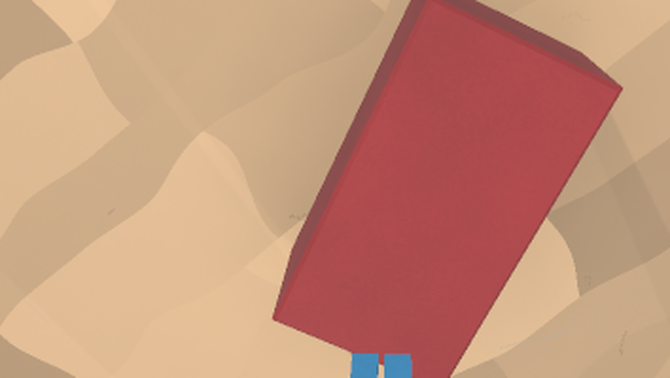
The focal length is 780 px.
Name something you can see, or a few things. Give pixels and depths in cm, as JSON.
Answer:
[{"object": "block", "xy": [441, 182], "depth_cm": 16.1}]

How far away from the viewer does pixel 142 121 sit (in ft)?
0.663

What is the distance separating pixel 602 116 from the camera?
0.153 meters

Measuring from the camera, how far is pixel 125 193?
0.210 metres

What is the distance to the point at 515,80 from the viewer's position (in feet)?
0.498

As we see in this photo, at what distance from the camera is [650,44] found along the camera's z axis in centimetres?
18.5

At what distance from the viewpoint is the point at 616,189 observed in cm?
19.9

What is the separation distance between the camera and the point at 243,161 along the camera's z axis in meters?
0.204

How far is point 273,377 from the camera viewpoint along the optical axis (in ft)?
0.746
